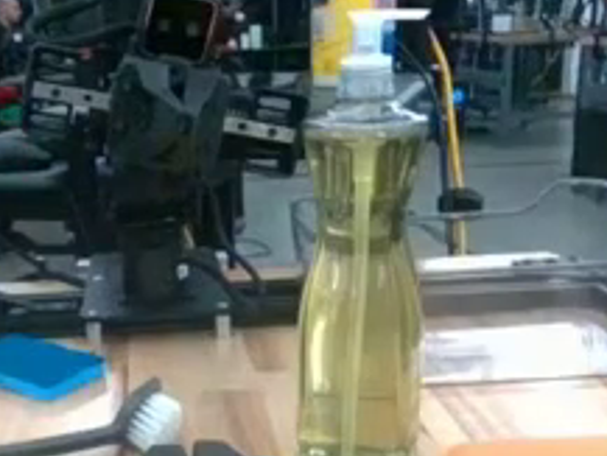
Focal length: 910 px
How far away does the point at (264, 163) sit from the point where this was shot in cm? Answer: 62.9 centimetres
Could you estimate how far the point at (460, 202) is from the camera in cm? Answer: 138.3 centimetres
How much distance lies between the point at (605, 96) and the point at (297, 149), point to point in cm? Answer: 494.8 centimetres
